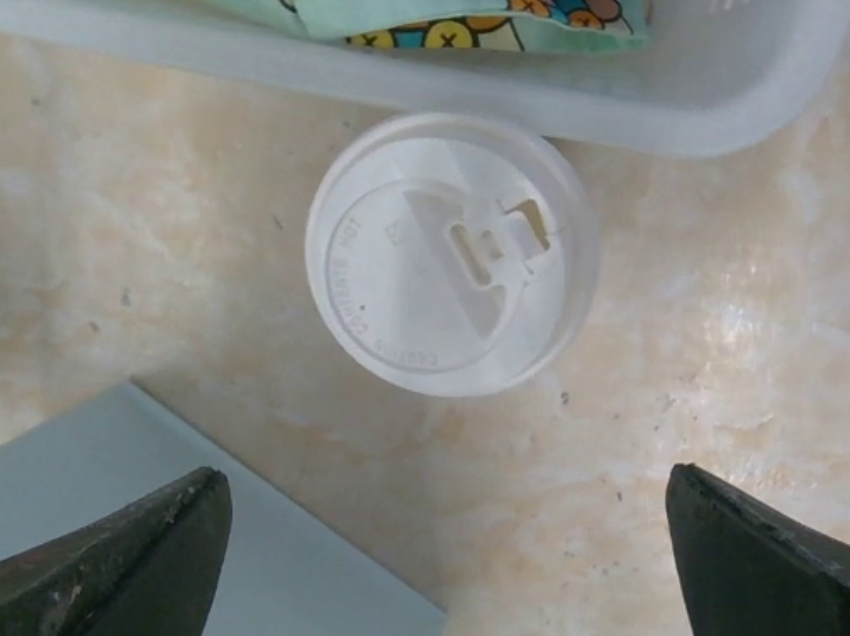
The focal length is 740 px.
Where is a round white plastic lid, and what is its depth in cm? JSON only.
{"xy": [453, 233], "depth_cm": 20.9}
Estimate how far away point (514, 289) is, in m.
0.209
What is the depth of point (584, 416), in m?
0.349
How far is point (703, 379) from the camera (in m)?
0.335
